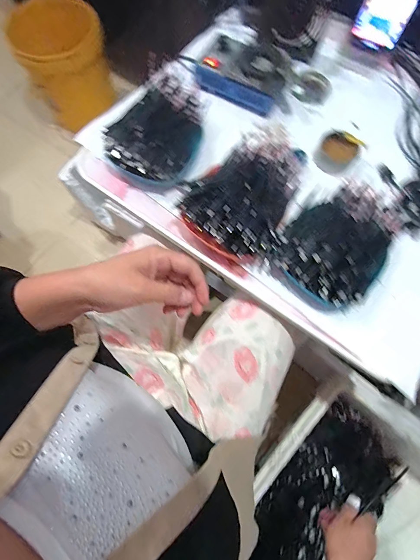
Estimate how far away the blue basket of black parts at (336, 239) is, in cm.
43.0
